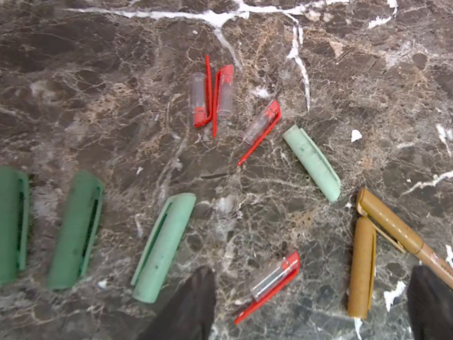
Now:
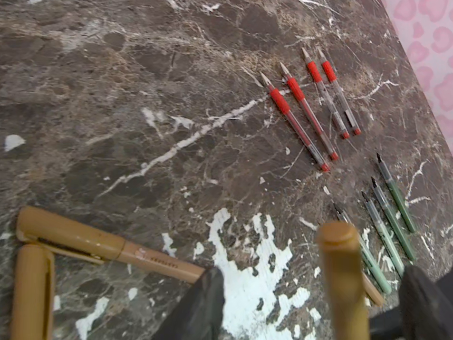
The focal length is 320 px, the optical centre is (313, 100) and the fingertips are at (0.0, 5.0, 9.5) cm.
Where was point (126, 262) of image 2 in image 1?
[420, 259]
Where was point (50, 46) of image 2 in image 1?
[378, 63]
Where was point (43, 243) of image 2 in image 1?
[370, 219]
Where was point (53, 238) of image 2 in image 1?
[376, 218]
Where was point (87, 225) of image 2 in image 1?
[397, 217]
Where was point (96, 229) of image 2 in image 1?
[403, 223]
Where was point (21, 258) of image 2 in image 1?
[359, 226]
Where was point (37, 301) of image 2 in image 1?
[367, 263]
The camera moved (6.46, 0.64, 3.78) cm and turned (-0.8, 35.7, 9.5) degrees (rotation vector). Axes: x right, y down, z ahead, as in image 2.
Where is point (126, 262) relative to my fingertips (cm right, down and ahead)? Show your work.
Same point in image 1: (420, 259)
Lens distortion: small
Without the rotation = (420, 259) rotated by (0.8, -35.7, -9.5) degrees = (239, 246)
Parallax in x = 239 - 126 = 113 px
Pixels from centre = 239 - 313 = -74 px
Depth = (focal length * move right - pixels from centre * move ahead) / parallax = (320 * 6.46 - (-74) * 3.78) / 113 = (2067.2 - (-279.72)) / 113 = 2346.92 / 113 = 20.8 cm
Right of the camera: about -12.1 cm
Down from the camera: about 9.9 cm
Offset = (right, down, depth) - fingertips = (-12.1, 9.9, 20.8) - (0.0, 5.0, 9.5) = (-12.1, 4.9, 11.3) cm
Between the fingers? no
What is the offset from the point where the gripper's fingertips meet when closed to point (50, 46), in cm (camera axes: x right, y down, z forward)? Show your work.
Same point in image 1: (378, 63)
Lens distortion: small
Without the rotation = (378, 63) rotated by (0.8, -35.7, -9.5) degrees = (161, 62)
Parallax in x = 161 - 50 = 111 px
Pixels from centre = 161 - 313 = -152 px
Depth = (focal length * move right - pixels from centre * move ahead) / parallax = (320 * 6.46 - (-152) * 3.78) / 111 = (2067.2 - (-574.56)) / 111 = 2641.76 / 111 = 23.8 cm
Right of the camera: about -19.6 cm
Down from the camera: about -3.8 cm
Offset = (right, down, depth) - fingertips = (-19.6, -3.8, 23.8) - (0.0, 5.0, 9.5) = (-19.6, -8.8, 14.3) cm
Between the fingers? no
